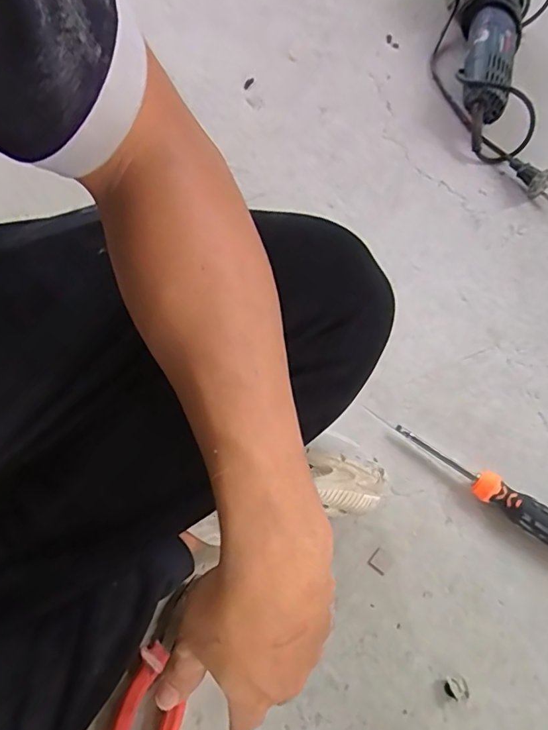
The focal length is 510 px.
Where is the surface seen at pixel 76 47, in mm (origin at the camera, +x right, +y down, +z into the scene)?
(-84, -134, 234)

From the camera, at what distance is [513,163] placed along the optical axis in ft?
2.115

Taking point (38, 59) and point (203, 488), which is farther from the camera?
point (203, 488)

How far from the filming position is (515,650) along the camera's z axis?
425 mm

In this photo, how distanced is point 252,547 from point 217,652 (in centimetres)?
6.2

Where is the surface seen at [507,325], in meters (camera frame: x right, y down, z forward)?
(0.254, -0.040, 0.560)

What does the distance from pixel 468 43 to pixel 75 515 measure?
0.749 metres

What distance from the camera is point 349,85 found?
712 mm

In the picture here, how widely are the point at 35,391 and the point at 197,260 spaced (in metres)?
0.161

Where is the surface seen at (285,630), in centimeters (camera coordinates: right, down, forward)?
(0.5, 12.3, 22.4)

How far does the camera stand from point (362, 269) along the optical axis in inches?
13.51

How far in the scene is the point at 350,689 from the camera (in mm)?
413

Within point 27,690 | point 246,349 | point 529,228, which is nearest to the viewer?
point 246,349

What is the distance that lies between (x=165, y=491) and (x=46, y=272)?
0.168 metres

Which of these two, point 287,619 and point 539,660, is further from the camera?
point 539,660

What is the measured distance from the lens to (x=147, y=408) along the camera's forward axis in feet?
1.127

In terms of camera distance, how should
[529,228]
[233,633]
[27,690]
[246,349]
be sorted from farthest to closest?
[529,228]
[27,690]
[246,349]
[233,633]

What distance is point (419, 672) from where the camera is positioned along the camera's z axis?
0.419 m

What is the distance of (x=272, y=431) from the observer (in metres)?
0.248

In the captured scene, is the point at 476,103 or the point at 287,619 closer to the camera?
the point at 287,619

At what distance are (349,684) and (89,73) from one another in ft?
1.526

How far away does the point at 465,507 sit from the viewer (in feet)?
1.566

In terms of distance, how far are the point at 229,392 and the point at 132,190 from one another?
11.7 cm
